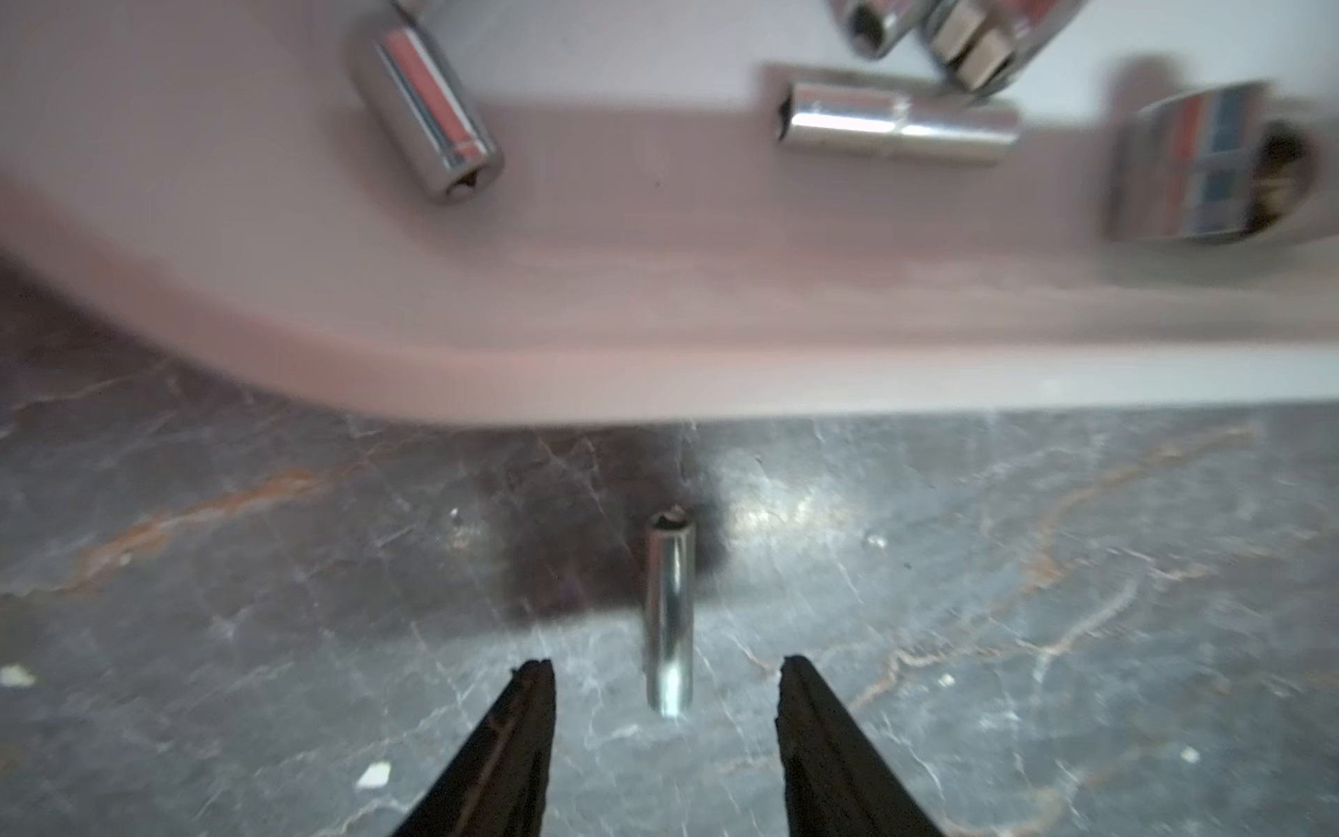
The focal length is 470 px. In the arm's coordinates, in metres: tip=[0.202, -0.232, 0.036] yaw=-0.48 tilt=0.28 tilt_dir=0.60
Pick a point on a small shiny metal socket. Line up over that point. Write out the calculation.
Small shiny metal socket: at (671, 533)
Where the gripper would land: (653, 613)
Offset right in the picture ≈ 0.004 m
Offset up in the picture ≈ 0.020 m
Picture right, in the arm's axes = (cos(yaw), sin(yaw)) = (cos(-0.48), sin(-0.48)) = (0.887, -0.462)
Picture up, in the arm's axes = (-sin(yaw), cos(yaw)) = (0.462, 0.887)
Move = offset right * picture right + offset up * picture up = 0.004 * (0.887, -0.462) + 0.020 * (0.462, 0.887) = (0.013, 0.016) m
Goal = tip + move = (0.202, -0.232) + (0.013, 0.016) = (0.215, -0.216) m
Distance to move = sqrt(0.013^2 + 0.016^2) = 0.021 m
Lined up already (within 0.02 m)? 0.021 >= 0.02, so no
